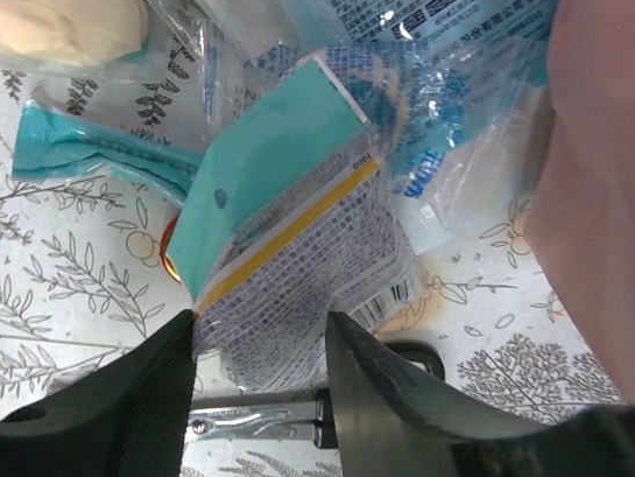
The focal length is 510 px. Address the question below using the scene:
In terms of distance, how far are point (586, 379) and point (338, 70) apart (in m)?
0.159

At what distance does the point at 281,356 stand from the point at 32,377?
9.3 centimetres

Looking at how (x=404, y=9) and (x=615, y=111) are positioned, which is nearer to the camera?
(x=615, y=111)

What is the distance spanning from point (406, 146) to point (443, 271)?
0.055 meters

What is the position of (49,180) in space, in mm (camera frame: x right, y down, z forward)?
(-81, -18, 145)

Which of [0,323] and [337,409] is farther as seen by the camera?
[0,323]

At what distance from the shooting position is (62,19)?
0.413ft

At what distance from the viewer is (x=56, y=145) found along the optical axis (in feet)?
0.462

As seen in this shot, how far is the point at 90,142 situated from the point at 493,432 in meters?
0.129

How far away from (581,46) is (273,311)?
0.290 feet

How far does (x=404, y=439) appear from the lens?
0.070 m

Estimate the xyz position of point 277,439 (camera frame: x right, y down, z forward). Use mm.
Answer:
(-16, 77, 190)

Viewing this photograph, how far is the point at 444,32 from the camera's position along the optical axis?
0.443 feet

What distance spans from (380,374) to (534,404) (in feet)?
0.461

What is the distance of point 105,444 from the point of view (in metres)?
0.064

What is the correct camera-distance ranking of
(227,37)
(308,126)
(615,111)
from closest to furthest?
(615,111)
(308,126)
(227,37)

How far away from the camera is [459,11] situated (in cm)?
13.4

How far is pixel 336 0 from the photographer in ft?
0.433

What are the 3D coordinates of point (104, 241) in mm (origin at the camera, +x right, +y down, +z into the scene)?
(-69, 1, 156)

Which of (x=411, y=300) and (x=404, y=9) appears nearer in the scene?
(x=404, y=9)

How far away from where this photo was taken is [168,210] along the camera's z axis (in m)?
0.156

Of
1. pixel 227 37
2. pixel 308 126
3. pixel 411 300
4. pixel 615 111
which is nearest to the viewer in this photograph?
pixel 615 111

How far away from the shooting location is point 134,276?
16.1cm
